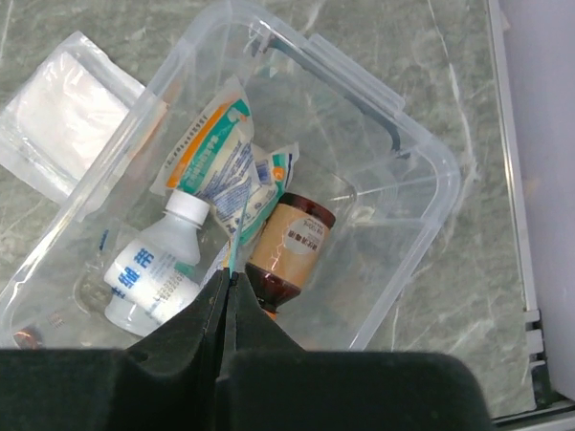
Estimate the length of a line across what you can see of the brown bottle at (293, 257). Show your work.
True size ≈ 4.2 cm
Endpoints: (258, 241), (313, 267)
Size in pixels = √((313 - 258)² + (267 - 241)²) = 61 px
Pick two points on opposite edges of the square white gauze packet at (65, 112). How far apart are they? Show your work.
True size ≈ 10.9 cm
Endpoints: (14, 174), (110, 61)
Size in pixels = √((110 - 14)² + (174 - 61)²) = 148 px
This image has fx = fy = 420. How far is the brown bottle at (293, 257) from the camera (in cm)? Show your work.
Depth = focal length × true size / size in pixels = 420 × 4.2 / 61 = 28.9 cm
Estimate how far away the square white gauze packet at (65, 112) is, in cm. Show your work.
Depth = focal length × true size / size in pixels = 420 × 10.9 / 148 = 30.9 cm
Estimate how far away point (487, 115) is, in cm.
36.1
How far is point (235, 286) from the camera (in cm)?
12.6
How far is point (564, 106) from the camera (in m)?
0.352
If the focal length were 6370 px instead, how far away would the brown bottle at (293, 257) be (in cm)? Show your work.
Depth = focal length × true size / size in pixels = 6370 × 4.2 / 61 = 438.6 cm
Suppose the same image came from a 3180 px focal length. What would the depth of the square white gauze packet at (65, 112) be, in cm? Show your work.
Depth = focal length × true size / size in pixels = 3180 × 10.9 / 148 = 234.2 cm
